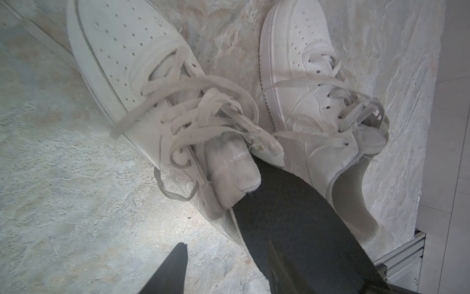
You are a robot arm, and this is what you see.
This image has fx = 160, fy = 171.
Operator: What direction, left or right, puts the gripper in line with the shoe @ 332,128?
A) left
B) right
Robot: B
Operator: How far must the end effector move forward until its tips are level with the shoe @ 332,128?
A) 3.6 in
B) 6.2 in
Robot: A
Operator: What's the image-vertical offset of the shoe @ 332,128 from the gripper's line in the wrist camera?
A) up: 1.5 in
B) down: 1.5 in
Robot: A
